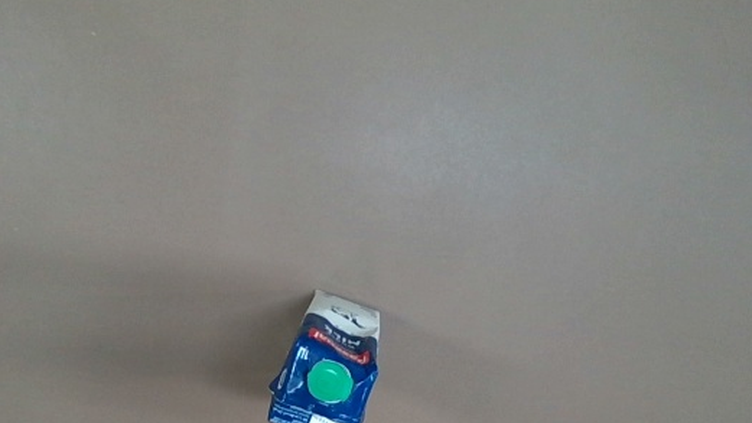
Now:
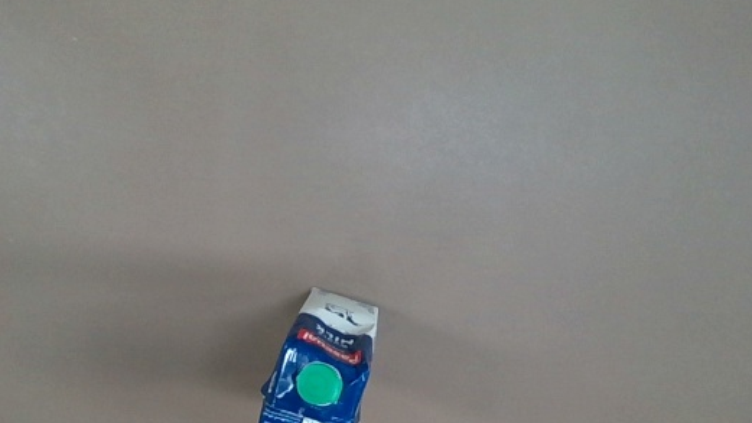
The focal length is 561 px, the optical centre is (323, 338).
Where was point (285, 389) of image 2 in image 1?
[295, 385]
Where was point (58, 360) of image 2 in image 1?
[57, 351]
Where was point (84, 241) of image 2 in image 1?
[90, 234]
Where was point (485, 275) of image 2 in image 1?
[484, 284]
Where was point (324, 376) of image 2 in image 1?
[334, 374]
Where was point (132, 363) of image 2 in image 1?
[132, 357]
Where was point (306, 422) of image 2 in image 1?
[315, 418]
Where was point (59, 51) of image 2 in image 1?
[77, 44]
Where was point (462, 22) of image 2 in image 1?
[473, 41]
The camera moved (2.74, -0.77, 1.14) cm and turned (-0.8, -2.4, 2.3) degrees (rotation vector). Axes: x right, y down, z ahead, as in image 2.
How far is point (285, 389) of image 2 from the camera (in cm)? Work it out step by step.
Match in image 1: (295, 385)
Lens distortion: small
Without the rotation = (295, 385) rotated by (0.8, 2.4, -2.3) degrees = (320, 378)
Parallax in x = 320 - 285 = 35 px
Pixels from centre = 320 - 323 = -3 px
Depth = (focal length · move right - pixels from centre · move ahead) / parallax = (561 · 2.74 - (-3) · 1.14) / 35 = (1537.14 - (-3.42)) / 35 = 1540.56 / 35 = 44.0 cm
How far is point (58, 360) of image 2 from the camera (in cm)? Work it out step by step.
Match in image 1: (57, 351)
Lens distortion: small
Without the rotation = (57, 351) rotated by (0.8, 2.4, -2.3) degrees = (86, 353)
Parallax in x = 86 - 58 = 28 px
Pixels from centre = 86 - 323 = -237 px
Depth = (focal length · move right - pixels from centre · move ahead) / parallax = (561 · 2.74 - (-237) · 1.14) / 28 = (1537.14 - (-270.18)) / 28 = 1807.32 / 28 = 64.5 cm
